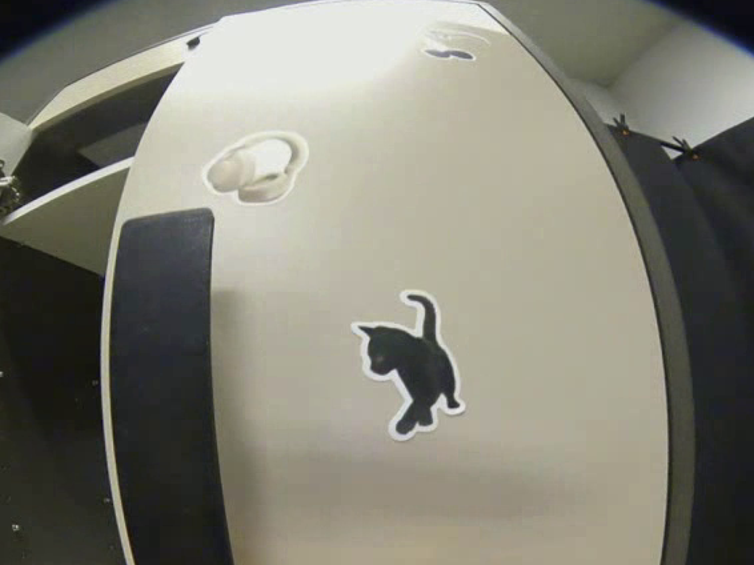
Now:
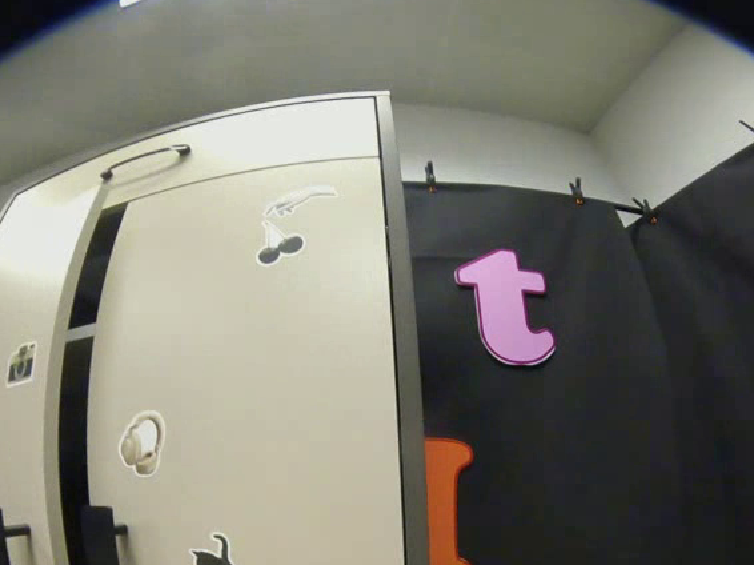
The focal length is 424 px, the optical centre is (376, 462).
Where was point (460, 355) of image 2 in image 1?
hidden
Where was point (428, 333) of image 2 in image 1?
hidden
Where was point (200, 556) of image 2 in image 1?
[374, 333]
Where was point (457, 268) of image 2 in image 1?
hidden
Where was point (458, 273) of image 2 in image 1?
hidden
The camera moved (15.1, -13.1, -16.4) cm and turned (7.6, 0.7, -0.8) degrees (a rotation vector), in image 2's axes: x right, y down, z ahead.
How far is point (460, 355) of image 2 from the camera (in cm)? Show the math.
Match in image 1: hidden, so can't triangulate
Depth ≈ 88.1 cm
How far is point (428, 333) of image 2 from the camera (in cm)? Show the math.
Match in image 1: hidden, so can't triangulate
Depth ≈ 88.1 cm
